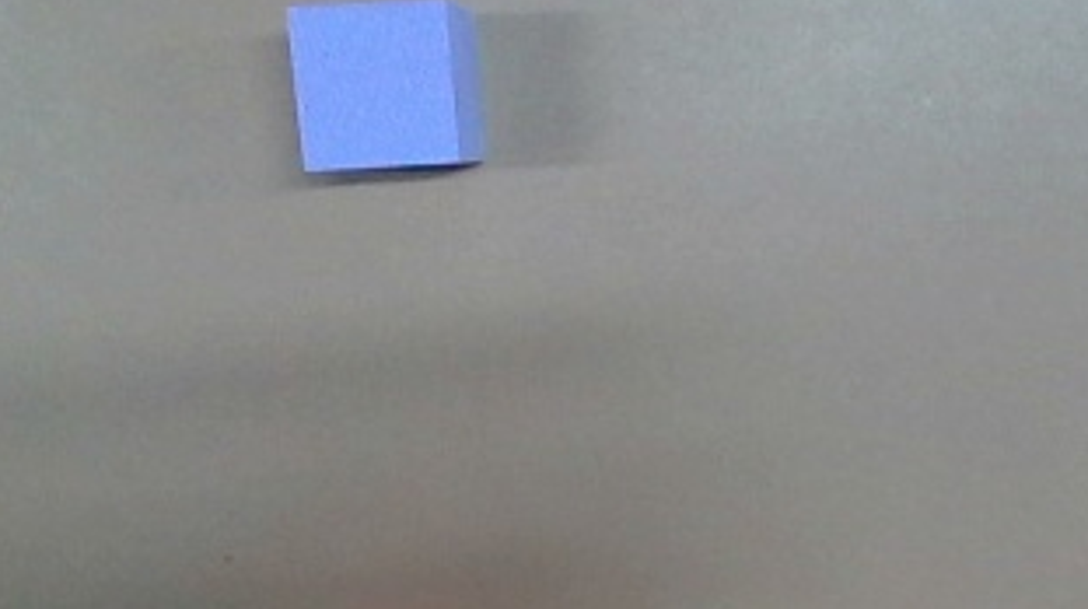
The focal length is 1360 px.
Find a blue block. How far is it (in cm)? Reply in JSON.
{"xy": [383, 68], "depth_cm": 50.1}
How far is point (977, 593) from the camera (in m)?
0.606
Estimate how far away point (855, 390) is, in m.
0.585
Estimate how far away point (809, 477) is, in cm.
59.5
